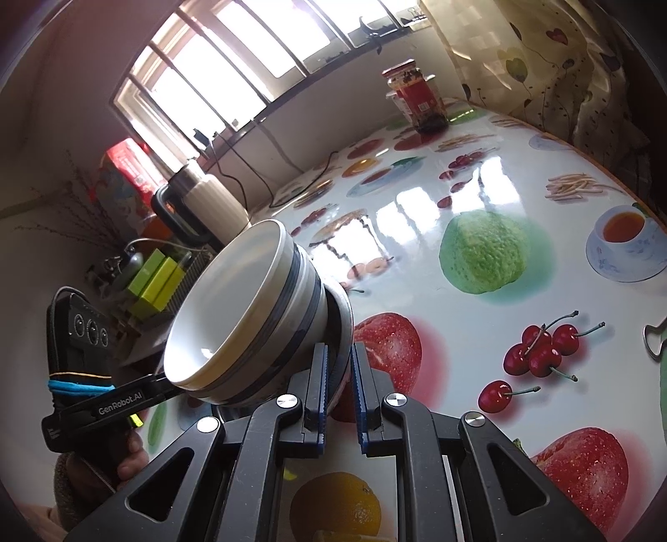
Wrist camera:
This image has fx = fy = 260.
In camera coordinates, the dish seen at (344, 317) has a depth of 0.139 m.
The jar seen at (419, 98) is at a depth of 0.323 m.
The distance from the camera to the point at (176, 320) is 0.163 m.
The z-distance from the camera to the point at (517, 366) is 0.106 m.
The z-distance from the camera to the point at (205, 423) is 0.064 m.
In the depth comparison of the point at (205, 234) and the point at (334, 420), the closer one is the point at (334, 420).
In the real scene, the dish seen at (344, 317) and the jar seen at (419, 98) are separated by 0.395 m, point to point.
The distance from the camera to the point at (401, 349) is 0.162 m.
